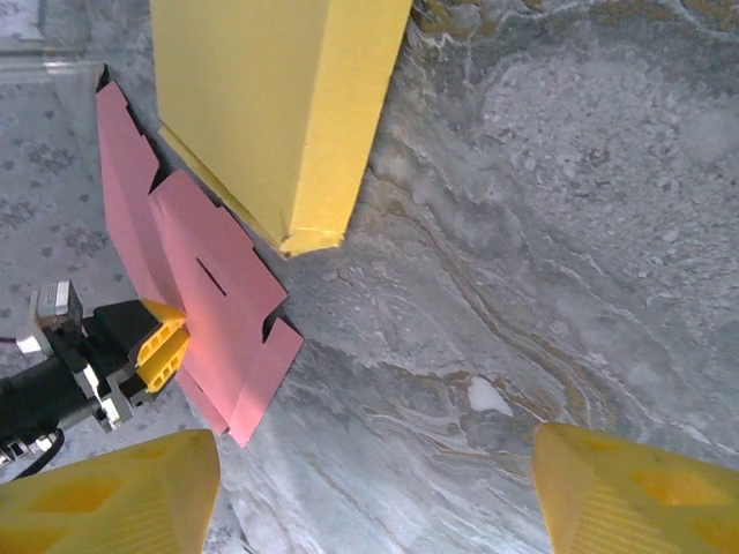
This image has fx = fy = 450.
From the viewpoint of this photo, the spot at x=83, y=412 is 13.5 inches away.
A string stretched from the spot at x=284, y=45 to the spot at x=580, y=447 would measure 6.1 inches.
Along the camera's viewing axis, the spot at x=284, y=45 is 6.3 inches out.
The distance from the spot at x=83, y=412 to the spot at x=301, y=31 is 13.1 inches.
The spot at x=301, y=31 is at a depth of 5.9 inches.
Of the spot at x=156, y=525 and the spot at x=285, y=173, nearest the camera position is the spot at x=156, y=525.
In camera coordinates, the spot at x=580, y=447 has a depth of 3.1 inches.
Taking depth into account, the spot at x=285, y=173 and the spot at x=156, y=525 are 5.6 inches apart.
